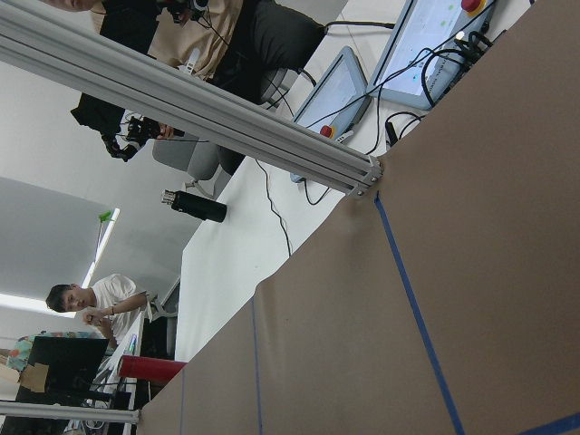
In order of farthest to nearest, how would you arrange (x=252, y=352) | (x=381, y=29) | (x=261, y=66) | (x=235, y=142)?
(x=261, y=66) > (x=381, y=29) > (x=252, y=352) > (x=235, y=142)

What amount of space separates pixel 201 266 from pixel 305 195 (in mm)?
687

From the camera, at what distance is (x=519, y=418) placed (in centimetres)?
37.1

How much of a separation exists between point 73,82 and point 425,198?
0.440m

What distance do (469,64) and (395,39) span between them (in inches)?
9.59

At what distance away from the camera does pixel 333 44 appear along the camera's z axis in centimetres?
113.4

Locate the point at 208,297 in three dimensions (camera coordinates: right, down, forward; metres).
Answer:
(-0.277, 0.275, 1.412)

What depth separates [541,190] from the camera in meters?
0.412

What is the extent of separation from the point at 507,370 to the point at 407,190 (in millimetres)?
260

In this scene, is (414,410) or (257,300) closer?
(414,410)

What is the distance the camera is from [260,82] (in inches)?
63.32

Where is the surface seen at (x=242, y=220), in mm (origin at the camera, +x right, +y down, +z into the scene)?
(-157, 14, 1349)

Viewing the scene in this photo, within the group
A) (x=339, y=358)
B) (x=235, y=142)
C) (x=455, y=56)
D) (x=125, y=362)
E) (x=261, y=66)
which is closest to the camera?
(x=235, y=142)

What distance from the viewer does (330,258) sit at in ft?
2.261

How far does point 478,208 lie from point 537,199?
6.7cm

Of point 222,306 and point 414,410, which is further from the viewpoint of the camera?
point 222,306

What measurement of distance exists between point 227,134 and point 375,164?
223 mm

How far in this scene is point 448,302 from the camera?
0.470 metres

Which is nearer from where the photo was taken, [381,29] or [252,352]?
[252,352]

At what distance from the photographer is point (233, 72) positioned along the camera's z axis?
1576mm

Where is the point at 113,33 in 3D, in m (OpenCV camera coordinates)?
(-0.443, -0.458, 1.045)

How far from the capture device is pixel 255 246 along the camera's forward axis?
3.984 feet

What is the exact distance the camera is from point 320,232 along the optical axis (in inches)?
28.93
